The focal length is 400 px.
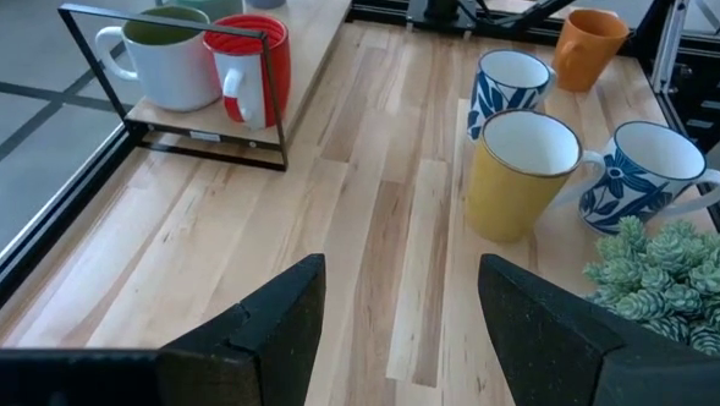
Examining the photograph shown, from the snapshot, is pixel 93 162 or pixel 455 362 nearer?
pixel 455 362

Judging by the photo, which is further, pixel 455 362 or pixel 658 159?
pixel 658 159

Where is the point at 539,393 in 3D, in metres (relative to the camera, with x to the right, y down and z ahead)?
(0.036, 0.038, 0.077)

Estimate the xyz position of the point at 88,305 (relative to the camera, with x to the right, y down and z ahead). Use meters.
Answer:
(-0.257, 0.097, 0.378)

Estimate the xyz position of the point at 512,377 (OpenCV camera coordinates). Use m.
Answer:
(0.035, 0.039, 0.088)

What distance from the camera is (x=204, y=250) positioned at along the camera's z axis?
42.1 cm

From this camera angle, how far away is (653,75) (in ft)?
2.120

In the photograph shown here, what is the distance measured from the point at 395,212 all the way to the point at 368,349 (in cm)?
16.2

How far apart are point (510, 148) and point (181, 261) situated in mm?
355

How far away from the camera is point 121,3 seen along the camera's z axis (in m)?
2.566

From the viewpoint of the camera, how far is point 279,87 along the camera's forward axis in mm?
433

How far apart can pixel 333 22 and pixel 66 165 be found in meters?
1.542

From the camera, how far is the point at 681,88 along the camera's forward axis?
71.0 centimetres

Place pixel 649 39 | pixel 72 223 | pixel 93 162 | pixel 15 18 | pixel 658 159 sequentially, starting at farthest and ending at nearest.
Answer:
pixel 15 18
pixel 649 39
pixel 93 162
pixel 72 223
pixel 658 159

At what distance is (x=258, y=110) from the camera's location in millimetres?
441

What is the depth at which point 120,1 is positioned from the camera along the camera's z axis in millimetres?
2578

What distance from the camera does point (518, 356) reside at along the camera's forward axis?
0.277ft

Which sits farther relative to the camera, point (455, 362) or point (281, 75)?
point (281, 75)

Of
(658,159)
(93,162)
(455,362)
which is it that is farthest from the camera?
(93,162)

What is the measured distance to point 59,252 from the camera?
1.359 feet

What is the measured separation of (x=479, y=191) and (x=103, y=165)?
435mm

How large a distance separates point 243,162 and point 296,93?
114mm

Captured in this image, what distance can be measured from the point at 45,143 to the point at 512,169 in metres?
2.044
